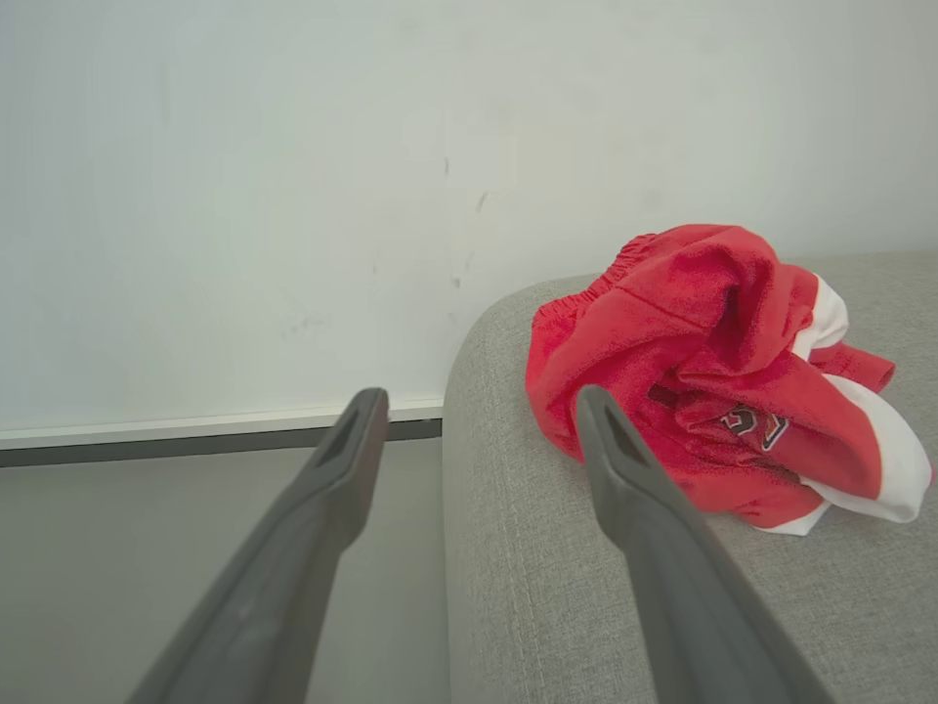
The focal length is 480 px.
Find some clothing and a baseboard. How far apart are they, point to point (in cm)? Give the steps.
Clothing: at (704, 330), depth ≈ 18.6 cm
Baseboard: at (422, 409), depth ≈ 64.2 cm
Difference in the image plane ≈ 19.0 cm
Depth difference = 64.2 - 18.6 = 45.6 cm
Distance = sqrt(difference in the image plane^2 + depth difference^2) = sqrt(19.0^2 + 45.6^2) = 49.4 cm
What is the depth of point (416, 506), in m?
0.620
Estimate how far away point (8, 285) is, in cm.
49.7
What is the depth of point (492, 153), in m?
0.446
